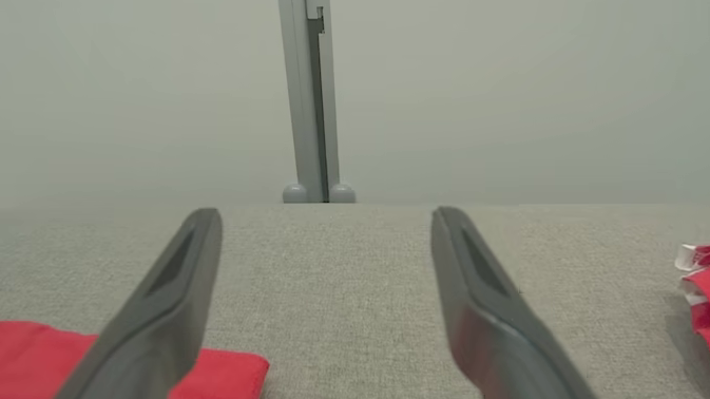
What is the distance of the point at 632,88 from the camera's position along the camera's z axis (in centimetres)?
68.9

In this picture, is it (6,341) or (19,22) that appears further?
(19,22)

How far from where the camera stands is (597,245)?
381 mm

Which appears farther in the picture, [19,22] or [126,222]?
[19,22]

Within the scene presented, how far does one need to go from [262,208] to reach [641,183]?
55.5 cm

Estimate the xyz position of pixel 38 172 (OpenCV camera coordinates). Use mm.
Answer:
(-517, -44, 804)

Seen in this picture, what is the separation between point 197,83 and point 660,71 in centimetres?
62.0

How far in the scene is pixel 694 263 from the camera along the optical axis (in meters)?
0.297

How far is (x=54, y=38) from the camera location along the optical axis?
0.715 meters

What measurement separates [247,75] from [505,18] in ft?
1.163

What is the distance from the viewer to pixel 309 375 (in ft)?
0.871

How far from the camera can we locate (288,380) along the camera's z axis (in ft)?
0.862

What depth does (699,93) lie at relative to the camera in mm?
685

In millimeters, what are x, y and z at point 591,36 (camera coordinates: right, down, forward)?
(298, -207, 667)

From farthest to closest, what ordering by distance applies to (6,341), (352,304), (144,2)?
(144,2) → (352,304) → (6,341)

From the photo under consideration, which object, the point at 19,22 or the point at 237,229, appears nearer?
the point at 237,229

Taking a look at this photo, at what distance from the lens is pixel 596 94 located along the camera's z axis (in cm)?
69.6

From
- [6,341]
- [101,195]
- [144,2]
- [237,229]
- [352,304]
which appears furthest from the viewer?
[101,195]

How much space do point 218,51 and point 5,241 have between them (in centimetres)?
39.0

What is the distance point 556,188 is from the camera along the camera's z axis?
2.467 ft

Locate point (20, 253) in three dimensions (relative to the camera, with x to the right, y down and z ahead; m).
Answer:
(-0.270, 0.044, 0.399)

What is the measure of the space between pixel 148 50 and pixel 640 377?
27.42 inches

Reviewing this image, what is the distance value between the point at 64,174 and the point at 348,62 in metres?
0.493
